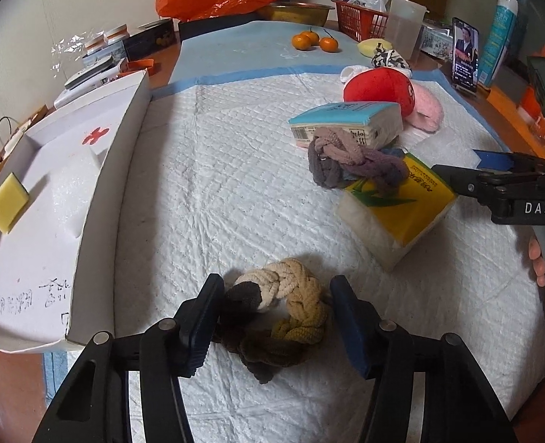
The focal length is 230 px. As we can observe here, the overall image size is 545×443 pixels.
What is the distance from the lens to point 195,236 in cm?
14.0

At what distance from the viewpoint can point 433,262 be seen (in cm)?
12.8

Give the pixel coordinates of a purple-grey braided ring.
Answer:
(351, 162)

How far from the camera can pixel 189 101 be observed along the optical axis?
228mm

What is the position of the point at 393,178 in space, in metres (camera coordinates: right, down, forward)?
(0.068, -0.025, 0.118)

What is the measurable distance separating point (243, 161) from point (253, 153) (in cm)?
1.1

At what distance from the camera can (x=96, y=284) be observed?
0.099 metres

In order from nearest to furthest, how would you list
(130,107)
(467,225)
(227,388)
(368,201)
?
(227,388) → (368,201) → (467,225) → (130,107)

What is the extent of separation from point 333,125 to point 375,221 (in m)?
0.066

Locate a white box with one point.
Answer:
(50, 219)

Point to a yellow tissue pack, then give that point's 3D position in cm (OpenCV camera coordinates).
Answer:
(397,212), at (6.8, -0.5, 11.5)

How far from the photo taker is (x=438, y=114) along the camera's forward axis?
177 mm

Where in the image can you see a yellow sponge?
(7, 202)

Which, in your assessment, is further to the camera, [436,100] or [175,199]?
[436,100]

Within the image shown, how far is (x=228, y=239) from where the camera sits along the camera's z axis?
140 millimetres

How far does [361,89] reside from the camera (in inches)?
6.29

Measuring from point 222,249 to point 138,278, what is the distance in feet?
0.188

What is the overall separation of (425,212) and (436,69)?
1.305ft

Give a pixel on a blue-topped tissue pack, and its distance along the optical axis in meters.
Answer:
(347, 124), 0.127 meters

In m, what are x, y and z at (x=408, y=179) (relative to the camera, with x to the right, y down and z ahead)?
(0.084, -0.026, 0.126)

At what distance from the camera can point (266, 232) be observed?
0.142 m

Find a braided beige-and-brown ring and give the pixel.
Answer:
(275, 318)

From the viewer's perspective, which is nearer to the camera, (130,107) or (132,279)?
(132,279)
